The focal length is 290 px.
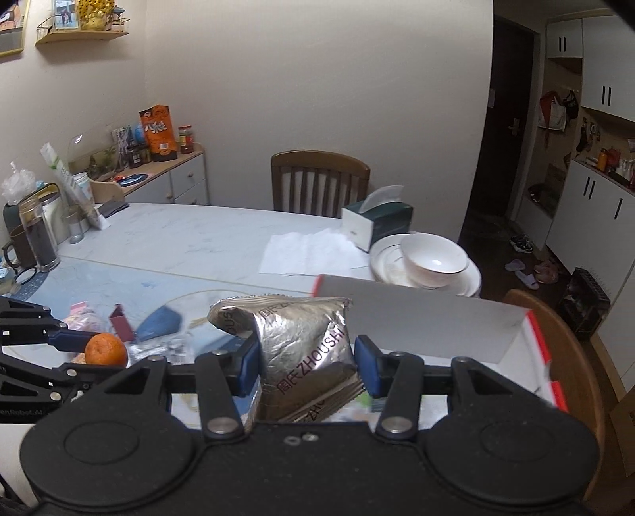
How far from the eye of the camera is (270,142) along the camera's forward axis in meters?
1.244

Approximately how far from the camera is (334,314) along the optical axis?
144 mm

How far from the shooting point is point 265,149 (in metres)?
1.264

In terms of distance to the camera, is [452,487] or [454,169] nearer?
[452,487]

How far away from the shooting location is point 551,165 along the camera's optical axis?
1.846m

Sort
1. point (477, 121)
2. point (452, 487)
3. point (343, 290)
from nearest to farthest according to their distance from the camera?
point (452, 487) → point (343, 290) → point (477, 121)

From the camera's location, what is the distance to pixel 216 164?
133.5cm

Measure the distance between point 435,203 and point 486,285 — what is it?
0.883 metres

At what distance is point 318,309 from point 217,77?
4.504ft

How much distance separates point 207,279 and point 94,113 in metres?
1.038

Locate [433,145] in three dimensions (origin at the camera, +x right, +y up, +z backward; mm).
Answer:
(532, 548, -1124)

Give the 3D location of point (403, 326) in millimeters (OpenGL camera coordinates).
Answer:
(117, -70, -358)

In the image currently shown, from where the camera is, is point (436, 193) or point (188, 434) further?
point (436, 193)

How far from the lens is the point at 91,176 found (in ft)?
2.816

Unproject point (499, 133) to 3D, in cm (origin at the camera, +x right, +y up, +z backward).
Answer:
(183.6, 134.6, -222.4)

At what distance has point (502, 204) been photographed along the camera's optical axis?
260.4 centimetres

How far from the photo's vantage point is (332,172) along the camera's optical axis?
1.252 meters

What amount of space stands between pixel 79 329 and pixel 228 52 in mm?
1265

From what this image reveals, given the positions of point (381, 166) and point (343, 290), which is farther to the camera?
point (381, 166)

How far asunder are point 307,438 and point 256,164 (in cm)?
138.9

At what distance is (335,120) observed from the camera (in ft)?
3.763

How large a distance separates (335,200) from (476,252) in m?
1.453

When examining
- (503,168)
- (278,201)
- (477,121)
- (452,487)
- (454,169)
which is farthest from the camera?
(503,168)
